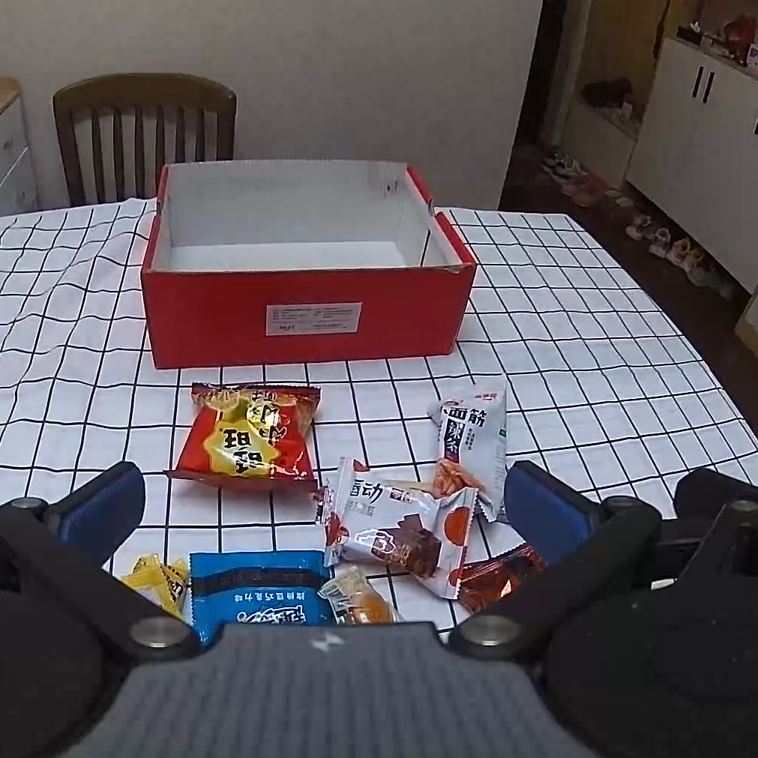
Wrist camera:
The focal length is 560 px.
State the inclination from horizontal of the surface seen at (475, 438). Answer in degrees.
About 28°.
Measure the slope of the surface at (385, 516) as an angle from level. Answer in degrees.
About 26°.
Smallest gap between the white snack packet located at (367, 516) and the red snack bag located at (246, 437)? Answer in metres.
About 0.01 metres.
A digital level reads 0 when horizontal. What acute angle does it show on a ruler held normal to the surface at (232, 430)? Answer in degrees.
About 74°.
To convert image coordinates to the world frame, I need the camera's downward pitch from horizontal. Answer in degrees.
About 45°.
